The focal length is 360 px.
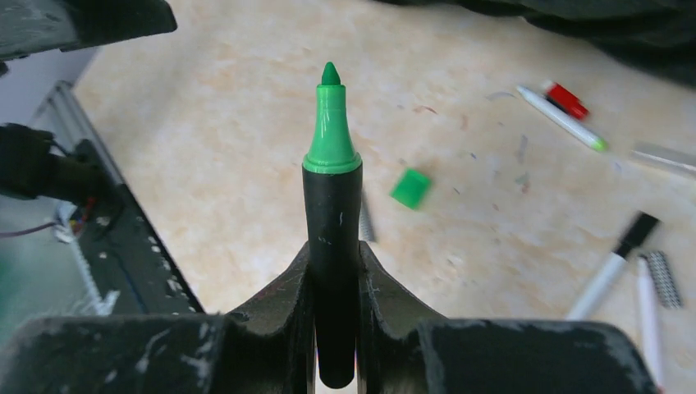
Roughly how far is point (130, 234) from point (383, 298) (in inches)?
19.95

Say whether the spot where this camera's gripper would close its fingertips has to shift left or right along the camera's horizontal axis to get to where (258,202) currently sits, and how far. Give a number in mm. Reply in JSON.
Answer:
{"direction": "left", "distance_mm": 97}

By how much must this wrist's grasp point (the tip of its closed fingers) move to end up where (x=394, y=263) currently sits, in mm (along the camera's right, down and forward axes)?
(45, 37, 167)

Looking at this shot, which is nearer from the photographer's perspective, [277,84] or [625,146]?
[625,146]

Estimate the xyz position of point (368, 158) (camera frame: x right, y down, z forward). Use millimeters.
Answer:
(20, -41, 355)

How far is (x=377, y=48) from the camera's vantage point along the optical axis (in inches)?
15.06

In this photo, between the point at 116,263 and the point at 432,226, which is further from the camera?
the point at 116,263

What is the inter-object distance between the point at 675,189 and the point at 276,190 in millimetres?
343

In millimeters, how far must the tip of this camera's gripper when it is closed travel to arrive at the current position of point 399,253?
177

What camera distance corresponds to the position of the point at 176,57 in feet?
1.80

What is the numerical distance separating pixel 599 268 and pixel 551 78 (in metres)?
0.16

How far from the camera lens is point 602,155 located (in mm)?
266

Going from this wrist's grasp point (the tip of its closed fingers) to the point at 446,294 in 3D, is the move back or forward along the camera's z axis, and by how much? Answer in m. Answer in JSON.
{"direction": "forward", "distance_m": 0.142}

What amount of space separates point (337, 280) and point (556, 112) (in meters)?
0.26

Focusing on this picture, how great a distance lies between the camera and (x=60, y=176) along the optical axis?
1.619ft

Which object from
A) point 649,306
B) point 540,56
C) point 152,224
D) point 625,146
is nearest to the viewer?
point 649,306

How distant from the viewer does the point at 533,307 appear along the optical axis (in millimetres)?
262

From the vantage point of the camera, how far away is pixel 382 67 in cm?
37.4

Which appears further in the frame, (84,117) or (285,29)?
(84,117)

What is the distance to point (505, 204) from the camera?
0.29 meters

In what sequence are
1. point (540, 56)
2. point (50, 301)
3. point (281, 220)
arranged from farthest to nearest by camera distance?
point (50, 301) > point (281, 220) > point (540, 56)

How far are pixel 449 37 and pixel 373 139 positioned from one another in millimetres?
125

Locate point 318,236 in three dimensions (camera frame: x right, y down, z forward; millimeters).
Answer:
(-8, 10, 99)

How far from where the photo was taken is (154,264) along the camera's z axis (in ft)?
1.48

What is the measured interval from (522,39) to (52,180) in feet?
1.98

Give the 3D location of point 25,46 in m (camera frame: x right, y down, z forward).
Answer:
(-0.124, -0.059, 0.135)

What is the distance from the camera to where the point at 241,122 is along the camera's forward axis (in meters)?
0.45
